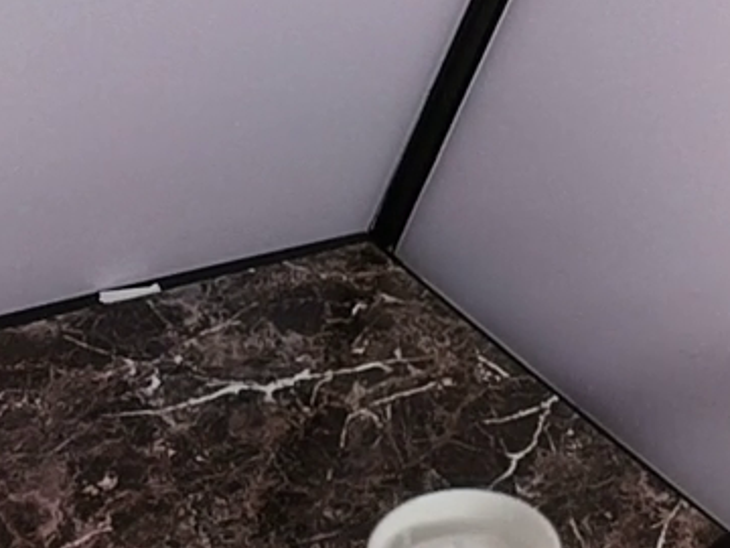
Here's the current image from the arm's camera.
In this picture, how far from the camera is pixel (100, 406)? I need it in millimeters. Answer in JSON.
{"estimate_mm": 501}
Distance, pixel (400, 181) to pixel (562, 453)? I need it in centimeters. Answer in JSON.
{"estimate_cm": 40.2}
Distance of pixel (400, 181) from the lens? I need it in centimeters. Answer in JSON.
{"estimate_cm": 87.6}
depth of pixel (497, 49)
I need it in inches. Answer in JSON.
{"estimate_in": 30.5}
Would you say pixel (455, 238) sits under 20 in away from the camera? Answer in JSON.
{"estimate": false}
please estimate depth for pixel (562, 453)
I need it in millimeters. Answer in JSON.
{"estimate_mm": 638}
